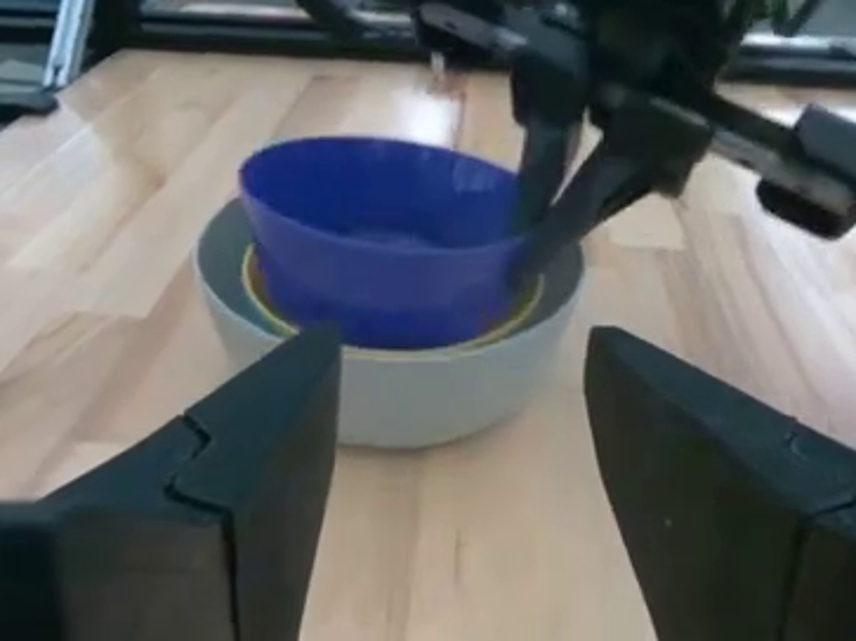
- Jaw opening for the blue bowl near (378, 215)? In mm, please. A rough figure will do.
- About 95 mm.
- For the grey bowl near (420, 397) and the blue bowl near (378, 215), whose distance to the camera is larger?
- The blue bowl.
